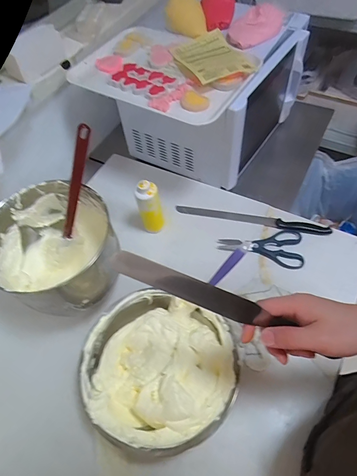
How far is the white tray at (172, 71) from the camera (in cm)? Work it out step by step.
Opposite edges: (67, 79), (260, 62)
True span parallel to the image plane ≈ 42.7 cm
Apparent span = sqrt((260 - 67)^2 + (79 - 62)^2) = 194 px
Focal length ≈ 320 px
Distance from the camera = focal length * true span / apparent span = 320 * 42.7 / 194 = 70.4 cm
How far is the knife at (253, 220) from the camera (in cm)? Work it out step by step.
Opposite edges: (175, 207), (332, 232)
True span parallel to the image plane ≈ 38.6 cm
Apparent span = sqrt((332 - 175)^2 + (232 - 207)^2) = 159 px
Distance from the camera = focal length * true span / apparent span = 320 * 38.6 / 159 = 77.7 cm
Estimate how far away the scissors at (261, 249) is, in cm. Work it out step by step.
Opposite edges: (216, 242), (300, 242)
True span parallel to the image plane ≈ 19.4 cm
Apparent span = 300 - 216 = 84 px
Distance from the camera = focal length * true span / apparent span = 320 * 19.4 / 84 = 73.9 cm
